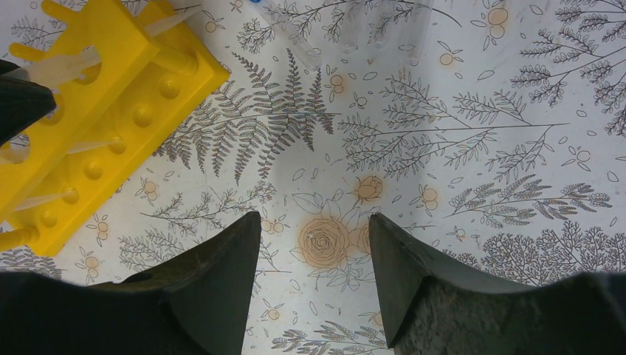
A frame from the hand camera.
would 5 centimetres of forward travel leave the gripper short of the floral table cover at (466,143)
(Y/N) Y.
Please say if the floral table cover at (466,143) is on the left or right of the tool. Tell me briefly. Hmm, right.
